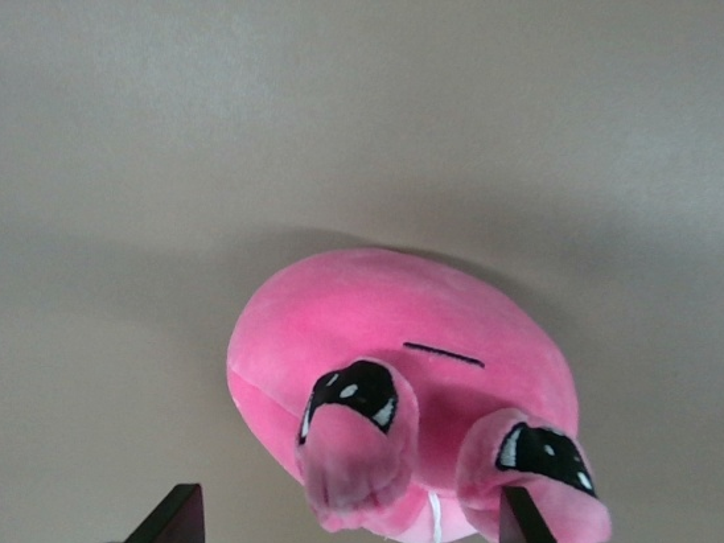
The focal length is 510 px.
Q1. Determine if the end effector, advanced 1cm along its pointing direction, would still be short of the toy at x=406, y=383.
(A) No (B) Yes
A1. B

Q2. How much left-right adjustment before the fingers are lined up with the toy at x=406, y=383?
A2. right: 19mm

